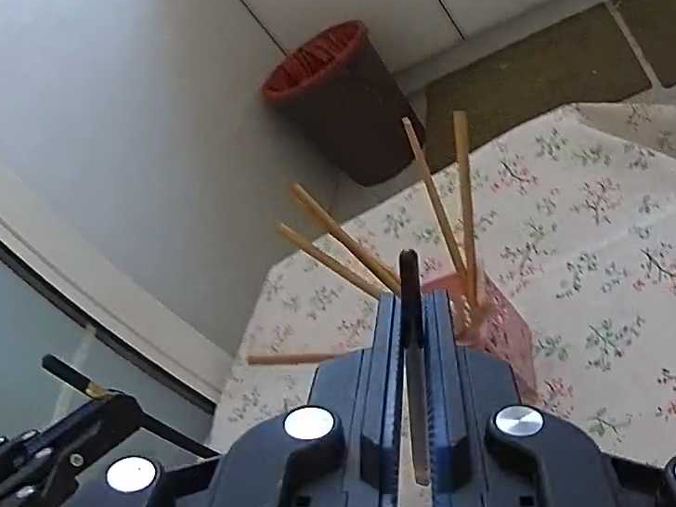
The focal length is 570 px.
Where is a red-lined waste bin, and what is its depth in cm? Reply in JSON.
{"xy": [332, 88], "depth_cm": 109.8}
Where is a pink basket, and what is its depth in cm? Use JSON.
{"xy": [503, 335], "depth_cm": 42.3}
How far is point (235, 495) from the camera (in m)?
0.063
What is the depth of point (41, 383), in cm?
46.6
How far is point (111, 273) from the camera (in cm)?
59.1
